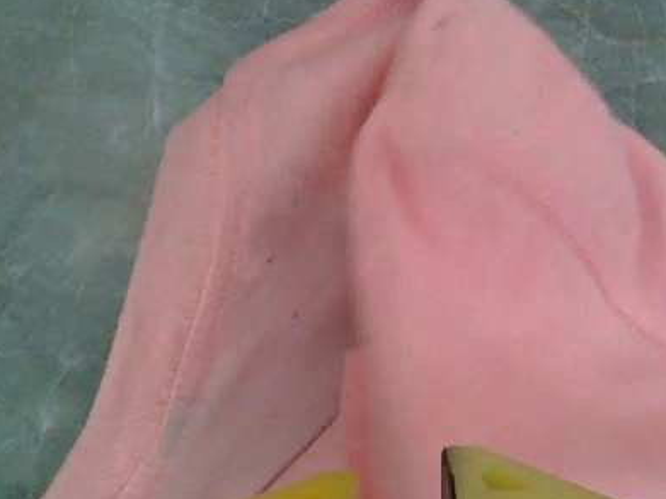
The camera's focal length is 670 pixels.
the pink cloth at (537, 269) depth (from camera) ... 16.5 cm
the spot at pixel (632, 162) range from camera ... 17.3 cm
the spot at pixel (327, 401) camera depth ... 16.7 cm
